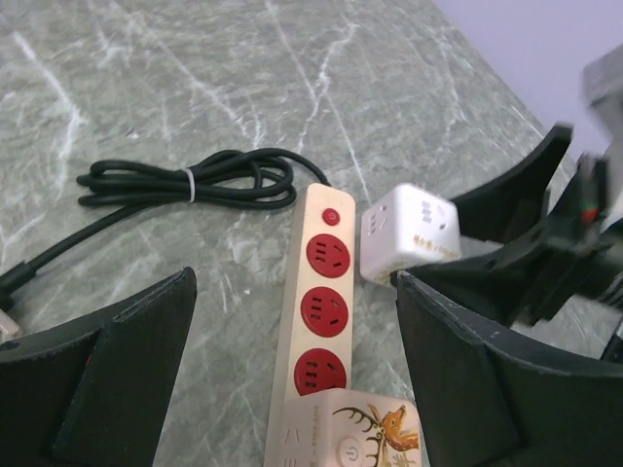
Prompt: In a coordinate system for this image where y increases upward, would the beige power strip get a lower y value than the white cube socket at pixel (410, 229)?
Response: yes

Prompt: If the image were rotated 90 degrees counterclockwise, would the white cube socket be above or below the beige power strip?
Response: above

Prompt: Does the white cube socket lie within pixel columns 0 to width / 2?
Response: no

